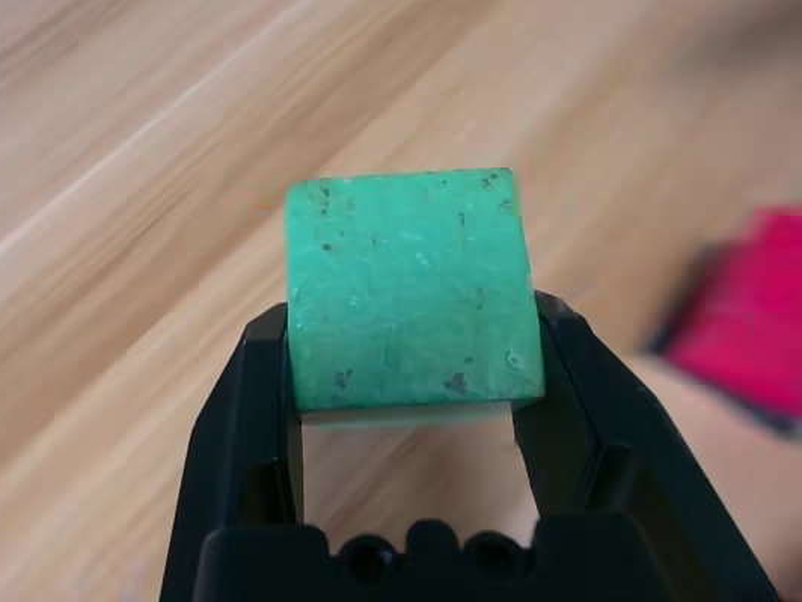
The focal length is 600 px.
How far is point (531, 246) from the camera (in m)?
0.23
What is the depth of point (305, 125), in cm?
27.6
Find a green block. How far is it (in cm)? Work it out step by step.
Position in the image: (415, 329)
Edge pixels: (289, 307), (531, 289)
Size in the image = √((531 − 289)² + (307 − 289)²) = 243 px
True size ≈ 4.2 cm
Distance = focal length × true size / size in the image = 600 × 4.2 / 243 = 10.4 cm
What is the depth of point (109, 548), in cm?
19.6
